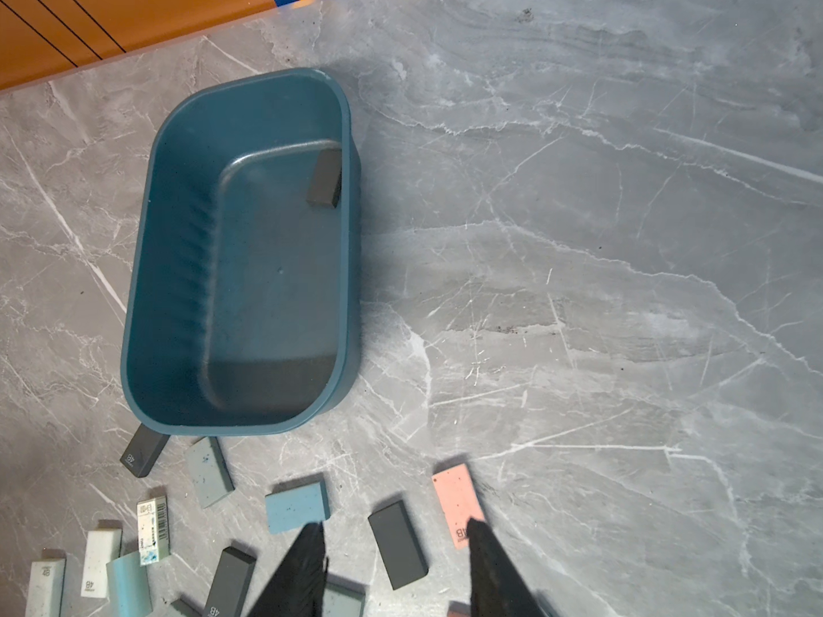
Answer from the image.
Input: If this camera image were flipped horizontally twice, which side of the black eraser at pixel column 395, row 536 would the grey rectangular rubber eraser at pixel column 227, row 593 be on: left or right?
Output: Left
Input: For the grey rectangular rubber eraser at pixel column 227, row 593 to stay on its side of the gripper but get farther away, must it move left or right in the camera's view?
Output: Left
